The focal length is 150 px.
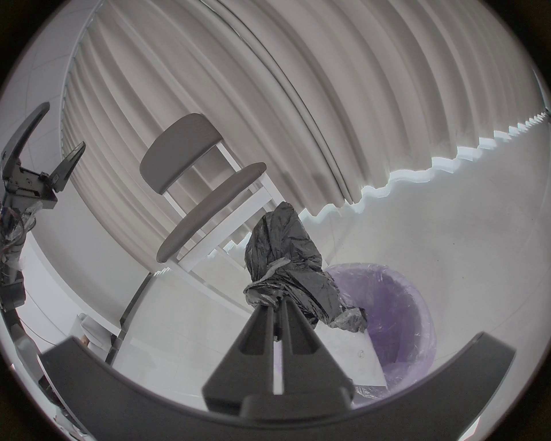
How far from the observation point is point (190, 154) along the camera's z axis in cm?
55.6

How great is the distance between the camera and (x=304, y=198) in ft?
2.431

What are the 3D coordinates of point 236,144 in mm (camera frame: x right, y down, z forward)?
(-185, -368, 645)

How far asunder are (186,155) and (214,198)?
1.305 feet

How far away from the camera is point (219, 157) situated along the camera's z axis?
754 mm

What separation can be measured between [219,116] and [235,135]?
12.0 centimetres

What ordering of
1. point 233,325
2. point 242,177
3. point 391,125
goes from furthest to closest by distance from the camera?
1. point 233,325
2. point 391,125
3. point 242,177

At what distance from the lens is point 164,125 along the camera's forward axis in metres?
0.602

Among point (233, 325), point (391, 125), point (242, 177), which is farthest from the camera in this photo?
point (233, 325)

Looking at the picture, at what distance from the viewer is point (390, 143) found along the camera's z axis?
20.18 inches

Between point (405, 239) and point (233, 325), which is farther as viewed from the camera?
point (233, 325)

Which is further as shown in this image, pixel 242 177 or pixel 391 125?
pixel 391 125

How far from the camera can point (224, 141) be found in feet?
2.043

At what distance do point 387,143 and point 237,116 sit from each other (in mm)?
697

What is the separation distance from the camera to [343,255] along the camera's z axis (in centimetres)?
56.3

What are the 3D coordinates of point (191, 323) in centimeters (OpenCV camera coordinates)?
(-53.8, 65.1, 76.3)

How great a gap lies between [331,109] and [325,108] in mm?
51

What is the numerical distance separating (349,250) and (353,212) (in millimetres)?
238

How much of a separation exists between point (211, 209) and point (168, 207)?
979mm

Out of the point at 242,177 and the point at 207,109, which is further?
the point at 207,109

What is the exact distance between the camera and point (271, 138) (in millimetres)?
581

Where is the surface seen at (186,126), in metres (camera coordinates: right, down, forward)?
(-0.395, -0.425, 0.529)

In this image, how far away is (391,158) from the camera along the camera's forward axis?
1.813 ft
